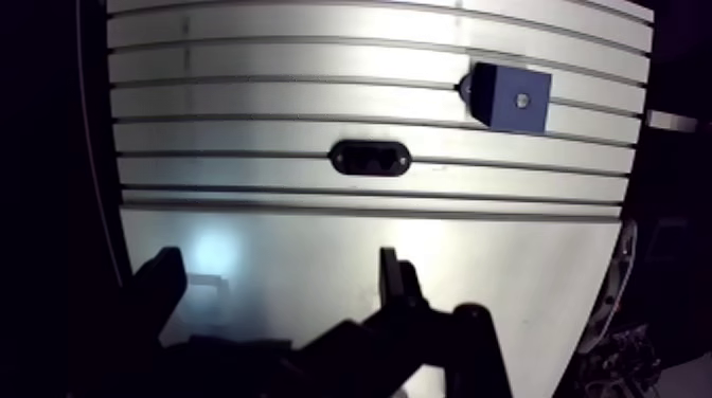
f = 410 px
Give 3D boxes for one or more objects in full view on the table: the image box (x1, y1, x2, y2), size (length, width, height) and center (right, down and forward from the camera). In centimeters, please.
blue block: [468, 62, 551, 133], [8.6, 7.5, 7.1], [18.6, -12.9, 47.1] cm
black oval plastic part: [328, 140, 412, 177], [10.4, 4.1, 2.1], [1.8, -5.2, 51.7] cm

